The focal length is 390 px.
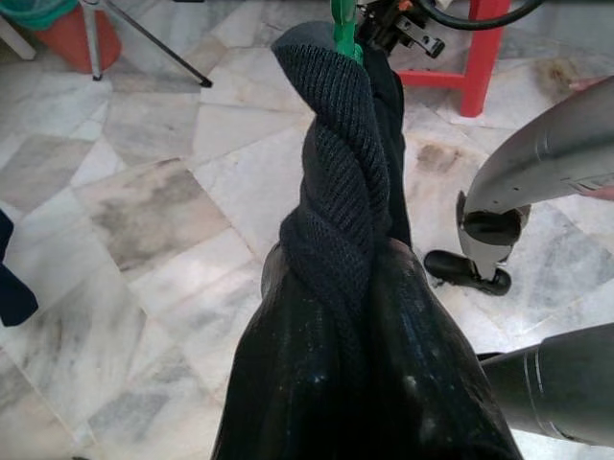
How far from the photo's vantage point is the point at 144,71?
48.47 inches

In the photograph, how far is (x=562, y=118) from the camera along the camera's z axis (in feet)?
1.22

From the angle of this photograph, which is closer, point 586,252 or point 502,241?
point 502,241

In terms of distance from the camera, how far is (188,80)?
118.9 centimetres

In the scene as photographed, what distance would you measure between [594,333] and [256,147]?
900mm

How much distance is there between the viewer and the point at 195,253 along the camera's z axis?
38.31 inches

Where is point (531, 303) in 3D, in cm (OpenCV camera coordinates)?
(46.7, 15.8, 81.6)

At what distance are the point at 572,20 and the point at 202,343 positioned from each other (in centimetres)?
130.5

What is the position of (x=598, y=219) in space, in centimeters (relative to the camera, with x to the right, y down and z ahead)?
(64.4, -2.0, 86.4)

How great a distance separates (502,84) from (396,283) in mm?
1158

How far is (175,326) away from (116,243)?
290 mm

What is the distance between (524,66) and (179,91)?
98.9 centimetres

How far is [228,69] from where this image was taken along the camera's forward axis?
46.58 inches

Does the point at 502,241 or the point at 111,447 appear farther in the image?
the point at 111,447

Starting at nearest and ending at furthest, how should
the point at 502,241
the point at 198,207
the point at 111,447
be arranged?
the point at 502,241
the point at 111,447
the point at 198,207

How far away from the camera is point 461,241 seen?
0.62 m

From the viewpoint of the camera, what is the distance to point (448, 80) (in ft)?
3.12

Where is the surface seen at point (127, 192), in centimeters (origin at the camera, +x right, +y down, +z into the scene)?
(-51.2, -10.2, 106.9)

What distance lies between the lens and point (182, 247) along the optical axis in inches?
38.73

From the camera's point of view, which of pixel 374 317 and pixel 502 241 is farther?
pixel 502 241

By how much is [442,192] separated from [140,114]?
2.970ft

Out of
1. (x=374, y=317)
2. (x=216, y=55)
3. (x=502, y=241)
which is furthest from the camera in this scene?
(x=216, y=55)

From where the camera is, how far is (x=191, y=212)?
1.02m
